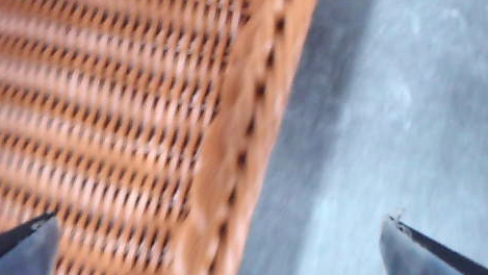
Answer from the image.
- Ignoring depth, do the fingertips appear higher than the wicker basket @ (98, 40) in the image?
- No
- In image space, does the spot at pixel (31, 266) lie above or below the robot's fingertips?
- Below
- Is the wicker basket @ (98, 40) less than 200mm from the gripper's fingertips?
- Yes
